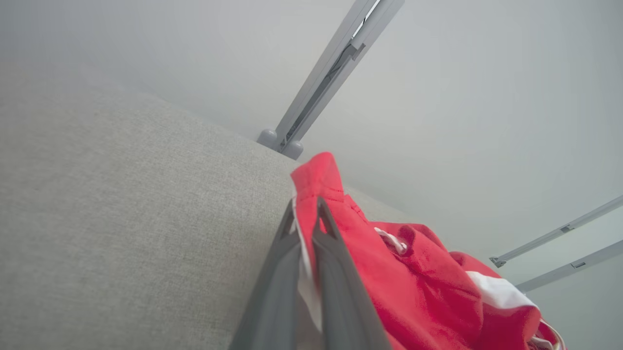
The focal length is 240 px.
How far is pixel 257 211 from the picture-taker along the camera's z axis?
217 mm

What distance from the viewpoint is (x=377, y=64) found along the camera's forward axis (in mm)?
495

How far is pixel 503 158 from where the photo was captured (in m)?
0.651

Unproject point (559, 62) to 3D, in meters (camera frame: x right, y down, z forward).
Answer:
(0.535, -0.230, 0.490)

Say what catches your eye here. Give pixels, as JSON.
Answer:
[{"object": "red fabric", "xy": [311, 194]}]

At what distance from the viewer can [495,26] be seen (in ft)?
1.475

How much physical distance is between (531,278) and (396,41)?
0.983 metres

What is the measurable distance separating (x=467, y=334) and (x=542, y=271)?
0.952 metres

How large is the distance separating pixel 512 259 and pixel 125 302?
122.7 centimetres

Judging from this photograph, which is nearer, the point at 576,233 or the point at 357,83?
the point at 357,83

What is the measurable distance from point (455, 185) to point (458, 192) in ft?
0.105

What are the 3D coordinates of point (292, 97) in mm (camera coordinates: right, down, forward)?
(-41, -155, 528)

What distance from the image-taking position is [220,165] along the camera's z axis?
236 mm

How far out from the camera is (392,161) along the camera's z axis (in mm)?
658

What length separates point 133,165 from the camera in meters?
0.181

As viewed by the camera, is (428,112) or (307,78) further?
(428,112)

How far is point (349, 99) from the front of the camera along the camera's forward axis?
0.544m

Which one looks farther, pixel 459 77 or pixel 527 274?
pixel 527 274
